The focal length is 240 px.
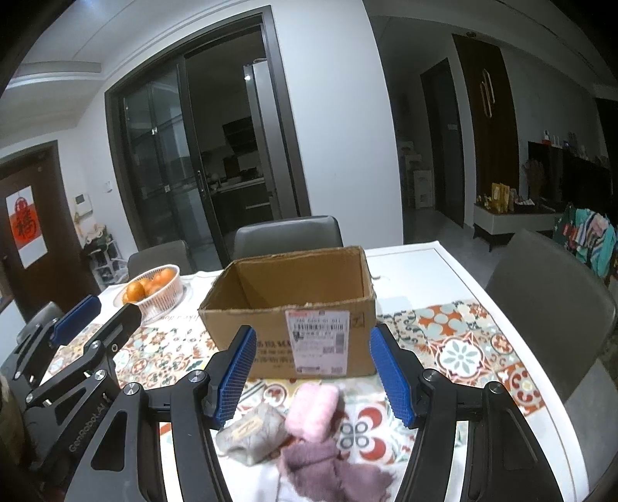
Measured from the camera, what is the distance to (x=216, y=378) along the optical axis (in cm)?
7.6

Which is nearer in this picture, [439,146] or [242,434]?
[242,434]

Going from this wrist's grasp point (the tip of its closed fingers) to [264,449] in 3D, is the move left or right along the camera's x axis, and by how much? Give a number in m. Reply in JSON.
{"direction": "left", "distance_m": 0.059}

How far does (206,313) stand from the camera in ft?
0.937

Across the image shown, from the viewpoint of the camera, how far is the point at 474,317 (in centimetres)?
36.9

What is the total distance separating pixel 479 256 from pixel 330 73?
6.405 feet

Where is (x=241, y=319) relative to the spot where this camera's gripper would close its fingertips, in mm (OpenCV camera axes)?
(-89, 30, 153)

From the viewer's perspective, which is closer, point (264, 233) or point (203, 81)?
point (264, 233)

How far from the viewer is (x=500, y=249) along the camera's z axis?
1.854 m

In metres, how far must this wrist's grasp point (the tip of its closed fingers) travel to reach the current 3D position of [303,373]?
0.234

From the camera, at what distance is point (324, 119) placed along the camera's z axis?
1.199 m

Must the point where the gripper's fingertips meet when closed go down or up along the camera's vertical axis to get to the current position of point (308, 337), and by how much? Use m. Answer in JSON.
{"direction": "down", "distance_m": 0.051}

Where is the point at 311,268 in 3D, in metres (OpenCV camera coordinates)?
(-0.002, 0.003, 0.400)

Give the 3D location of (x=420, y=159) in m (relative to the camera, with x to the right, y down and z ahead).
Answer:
(1.606, -1.598, 3.050)

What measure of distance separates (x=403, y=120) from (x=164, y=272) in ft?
12.001

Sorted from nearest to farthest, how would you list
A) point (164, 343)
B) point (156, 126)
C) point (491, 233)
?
point (164, 343) → point (156, 126) → point (491, 233)

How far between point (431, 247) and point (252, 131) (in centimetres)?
334.5

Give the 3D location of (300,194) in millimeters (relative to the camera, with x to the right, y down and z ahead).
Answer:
(-77, -445, 1442)

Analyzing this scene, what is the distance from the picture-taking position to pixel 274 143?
56.11 inches

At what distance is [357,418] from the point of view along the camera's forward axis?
0.873 feet

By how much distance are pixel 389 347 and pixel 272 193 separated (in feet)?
5.642

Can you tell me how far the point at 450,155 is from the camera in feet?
7.918

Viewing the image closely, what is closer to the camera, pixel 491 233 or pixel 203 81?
pixel 491 233

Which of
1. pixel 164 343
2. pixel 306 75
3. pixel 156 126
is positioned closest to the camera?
pixel 164 343

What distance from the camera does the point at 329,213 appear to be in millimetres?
1475

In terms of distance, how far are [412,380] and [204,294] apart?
0.670 m

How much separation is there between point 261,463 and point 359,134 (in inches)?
57.99
